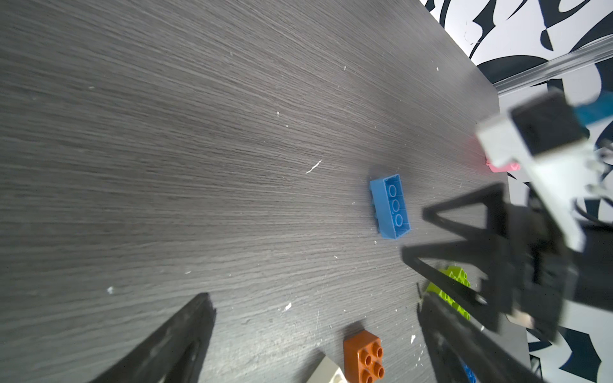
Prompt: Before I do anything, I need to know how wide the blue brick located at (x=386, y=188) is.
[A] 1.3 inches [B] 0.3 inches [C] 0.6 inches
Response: [A] 1.3 inches

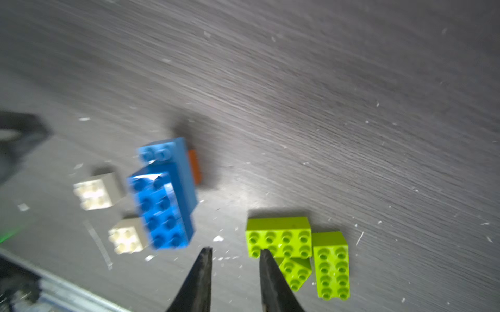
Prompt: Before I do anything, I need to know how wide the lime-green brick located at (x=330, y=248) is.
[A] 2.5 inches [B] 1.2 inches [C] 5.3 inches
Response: [B] 1.2 inches

